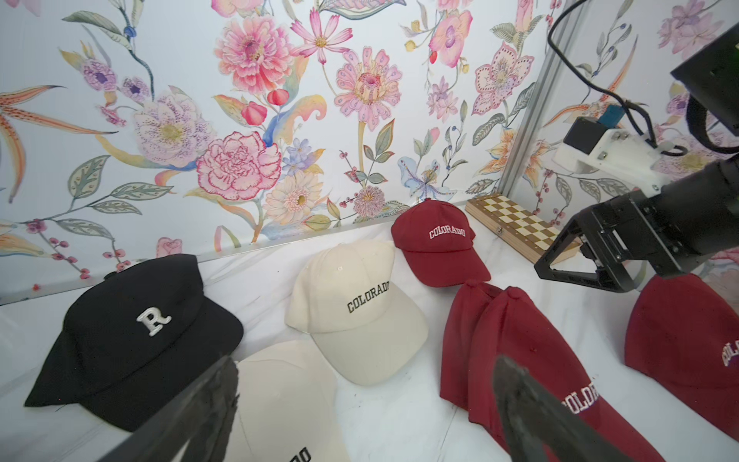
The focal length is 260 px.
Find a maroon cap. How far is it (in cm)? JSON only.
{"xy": [432, 231], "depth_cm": 54.0}
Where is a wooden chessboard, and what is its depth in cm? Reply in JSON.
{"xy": [529, 235], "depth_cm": 60.1}
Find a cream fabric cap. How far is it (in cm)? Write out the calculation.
Position in the image: (365, 324)
Edge pixels: (311, 259), (414, 354)
Size in pixels = sqrt((414 - 311)^2 + (354 - 259)^2) = 140 px
Actual size ≈ 20.7 cm
Distance from the camera = focal length * actual size / size in pixels = 260 * 20.7 / 140 = 38.4 cm
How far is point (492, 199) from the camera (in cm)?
72.1
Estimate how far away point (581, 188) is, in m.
0.655
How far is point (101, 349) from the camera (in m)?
0.329
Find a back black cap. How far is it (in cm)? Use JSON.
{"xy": [144, 334], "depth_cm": 34.0}
